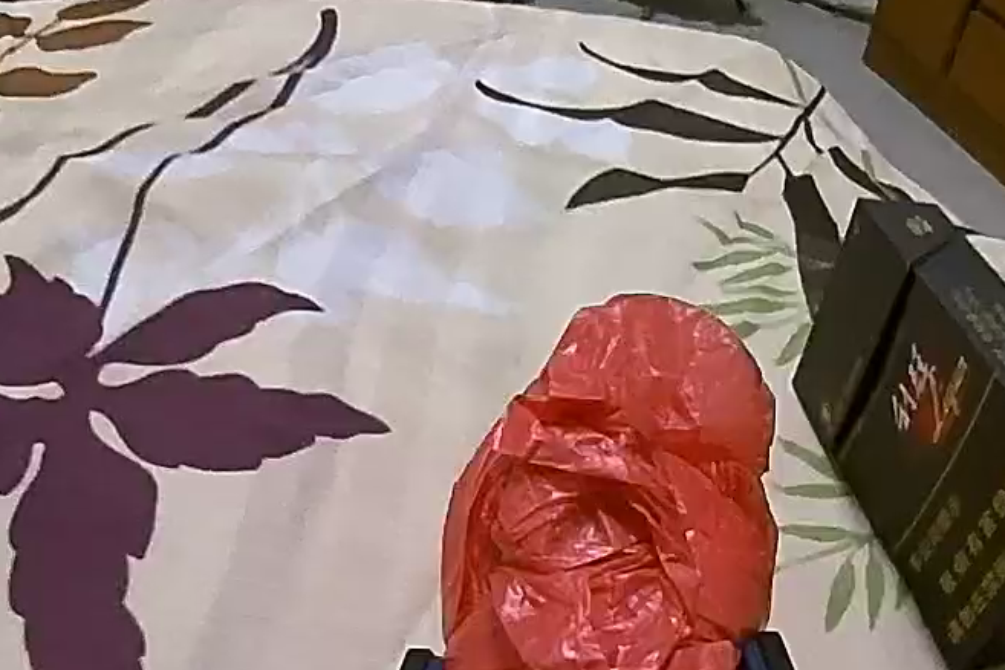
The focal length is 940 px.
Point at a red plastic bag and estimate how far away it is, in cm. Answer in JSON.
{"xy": [609, 609], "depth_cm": 10.6}
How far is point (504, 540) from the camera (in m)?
0.112
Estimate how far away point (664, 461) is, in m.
0.122
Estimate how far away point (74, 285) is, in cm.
21.0
